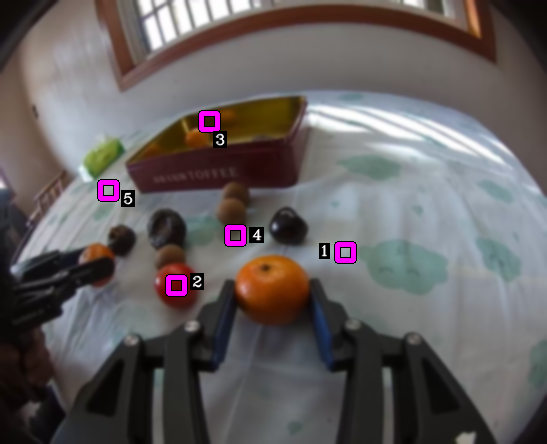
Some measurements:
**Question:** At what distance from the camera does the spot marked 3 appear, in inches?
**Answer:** 13.2

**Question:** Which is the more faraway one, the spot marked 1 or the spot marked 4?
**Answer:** spot marked 4

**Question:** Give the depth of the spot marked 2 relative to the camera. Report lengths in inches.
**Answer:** 4.8

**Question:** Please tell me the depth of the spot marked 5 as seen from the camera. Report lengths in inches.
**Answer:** 12.3

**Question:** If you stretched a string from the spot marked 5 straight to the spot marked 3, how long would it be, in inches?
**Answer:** 9.4

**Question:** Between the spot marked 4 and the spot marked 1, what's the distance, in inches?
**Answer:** 3.4

